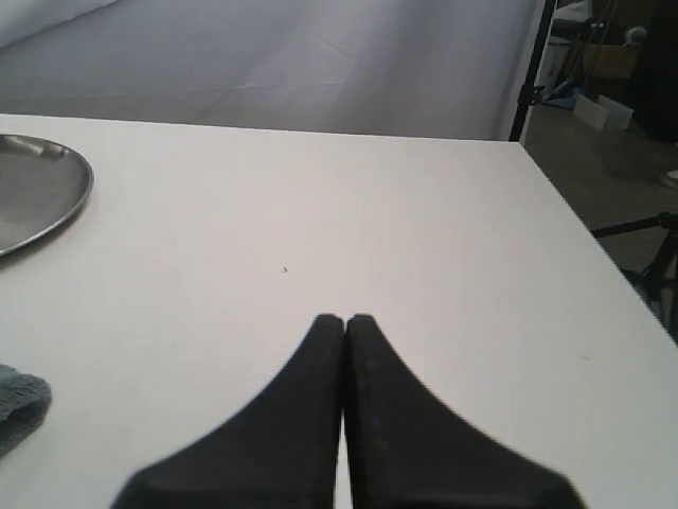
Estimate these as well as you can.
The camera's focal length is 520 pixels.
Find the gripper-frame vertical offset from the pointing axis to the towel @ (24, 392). down: 10.2 centimetres
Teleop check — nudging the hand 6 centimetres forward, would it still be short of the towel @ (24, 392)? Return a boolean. true
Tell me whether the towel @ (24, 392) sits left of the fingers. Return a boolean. true
